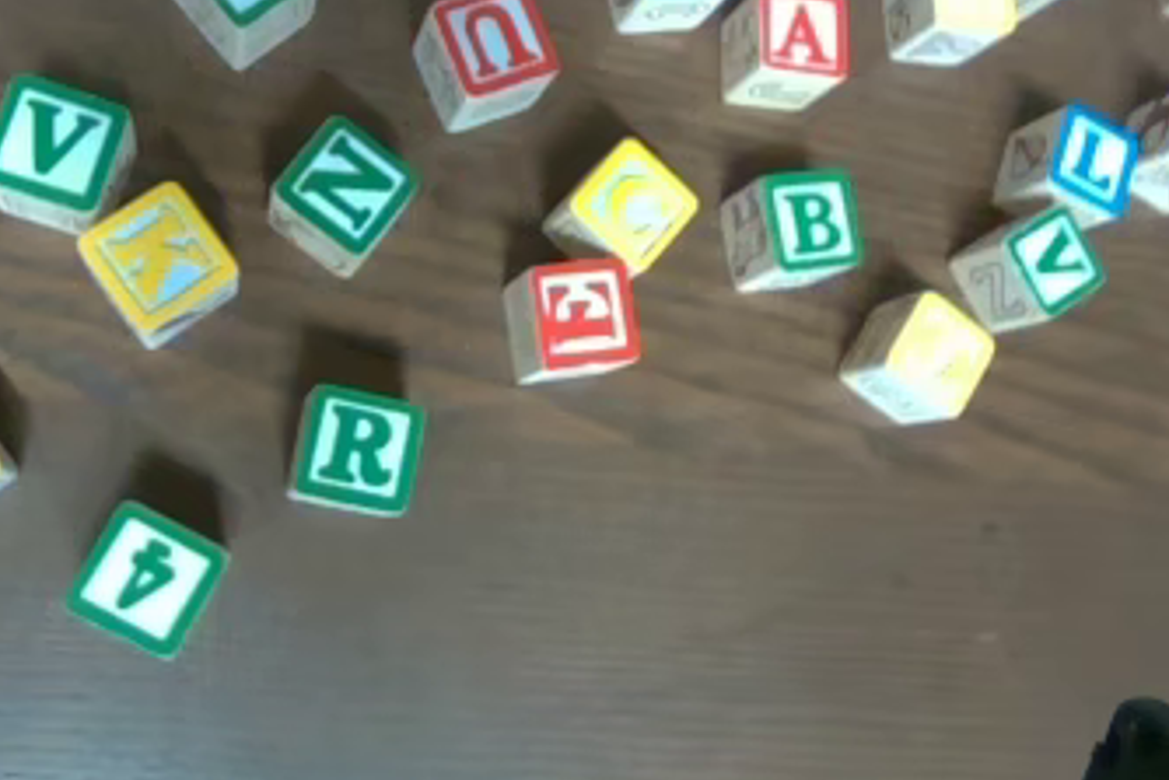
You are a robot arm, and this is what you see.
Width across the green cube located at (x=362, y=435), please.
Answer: 1.3 inches.
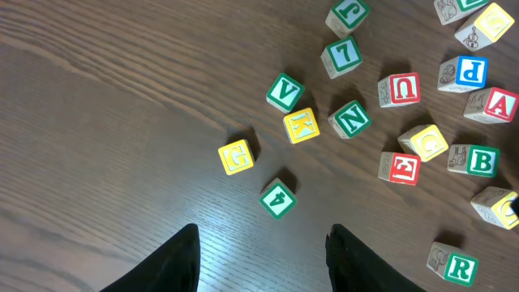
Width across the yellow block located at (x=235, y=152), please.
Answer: 1.2 inches.
